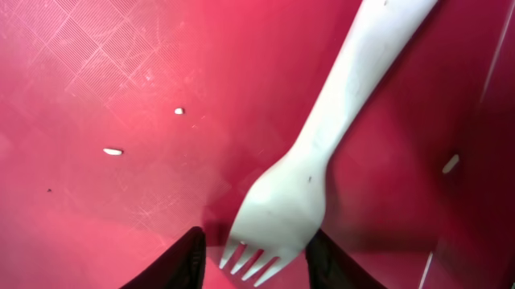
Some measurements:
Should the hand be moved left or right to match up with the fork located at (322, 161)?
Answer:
That's right.
